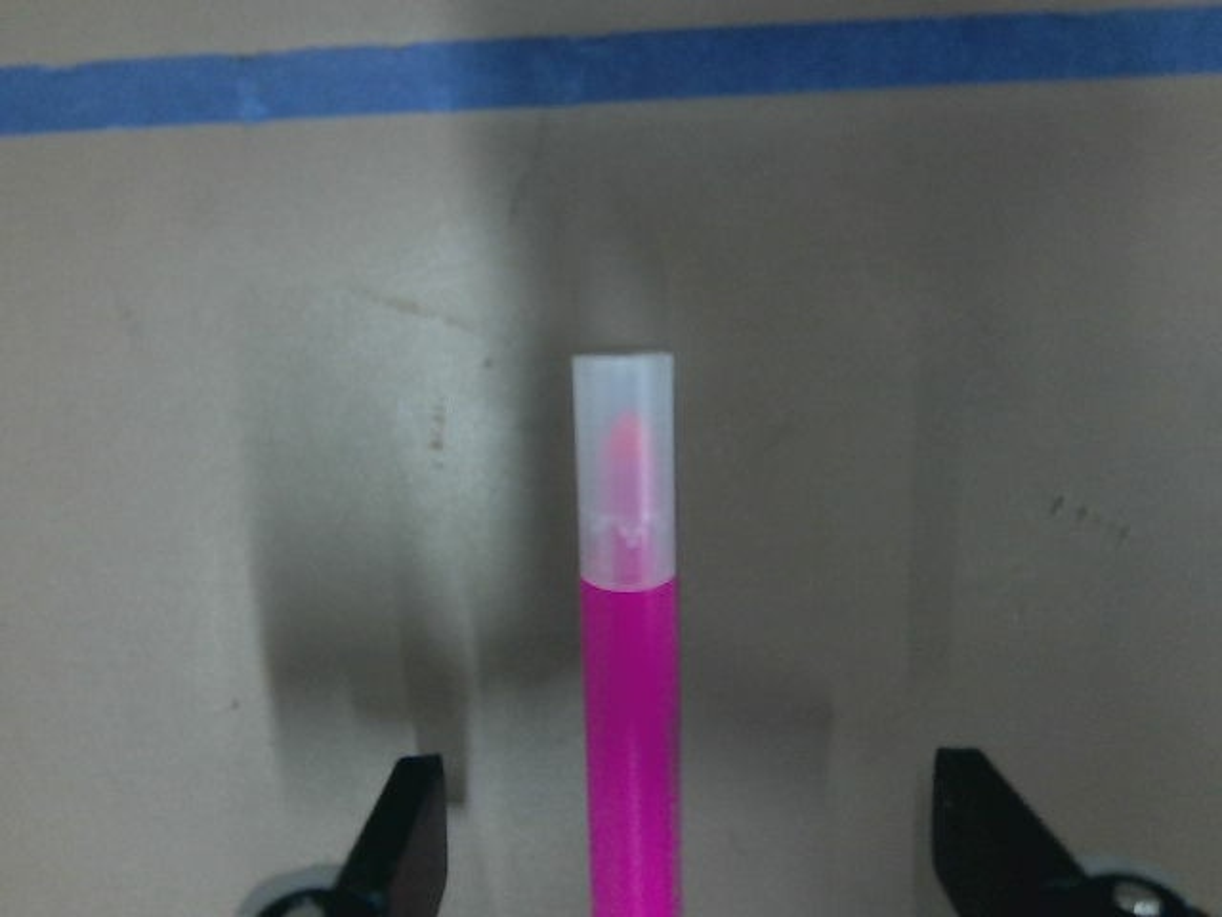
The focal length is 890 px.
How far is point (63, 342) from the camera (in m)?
0.140
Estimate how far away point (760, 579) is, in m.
0.151
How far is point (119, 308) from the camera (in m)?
0.140
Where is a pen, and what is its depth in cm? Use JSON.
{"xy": [621, 390], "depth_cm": 13.8}
